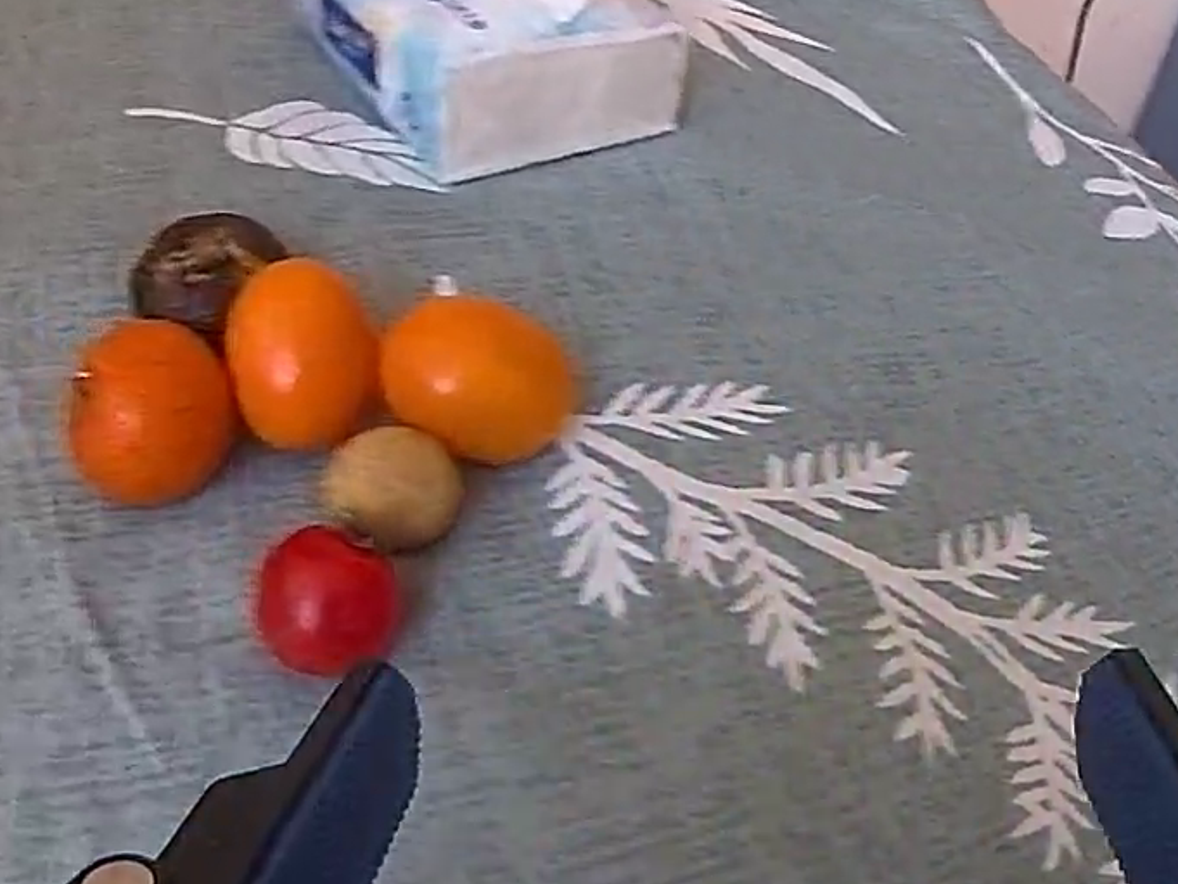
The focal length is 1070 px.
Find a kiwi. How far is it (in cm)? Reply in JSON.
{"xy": [391, 483], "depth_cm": 20.5}
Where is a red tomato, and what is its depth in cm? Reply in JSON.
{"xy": [322, 601], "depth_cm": 17.9}
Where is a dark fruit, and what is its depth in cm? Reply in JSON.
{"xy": [199, 267], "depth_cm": 22.7}
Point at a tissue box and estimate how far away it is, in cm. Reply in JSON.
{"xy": [481, 47], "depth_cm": 28.4}
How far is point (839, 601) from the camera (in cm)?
23.8
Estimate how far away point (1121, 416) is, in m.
0.311
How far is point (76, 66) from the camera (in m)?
0.303
